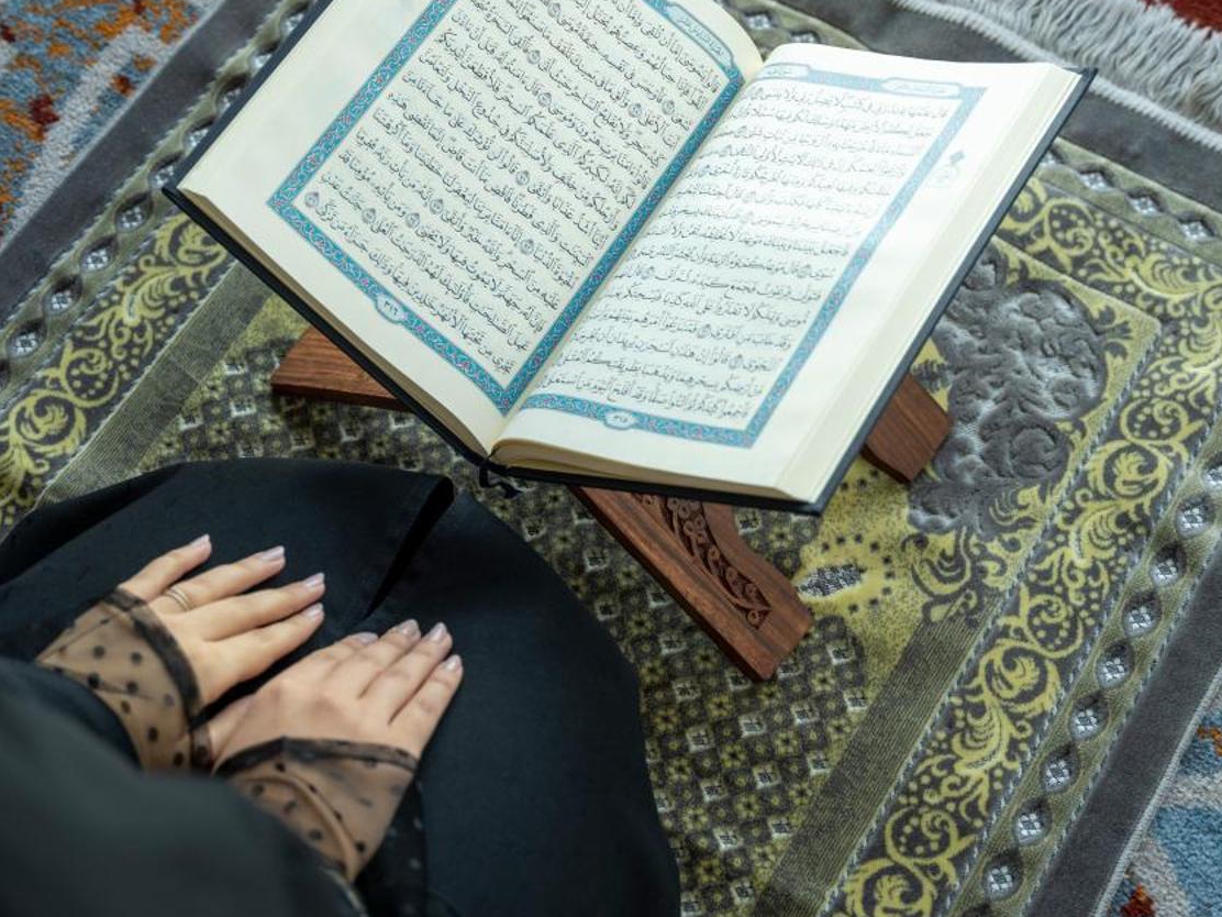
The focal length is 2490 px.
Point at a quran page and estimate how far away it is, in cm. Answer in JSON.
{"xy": [474, 125], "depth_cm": 115.0}
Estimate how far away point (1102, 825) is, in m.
1.30
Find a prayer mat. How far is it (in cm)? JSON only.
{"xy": [931, 583], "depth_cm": 135.5}
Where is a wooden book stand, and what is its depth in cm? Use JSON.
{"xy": [671, 526], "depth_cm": 130.1}
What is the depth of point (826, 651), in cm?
134.4
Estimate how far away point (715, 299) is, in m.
1.11
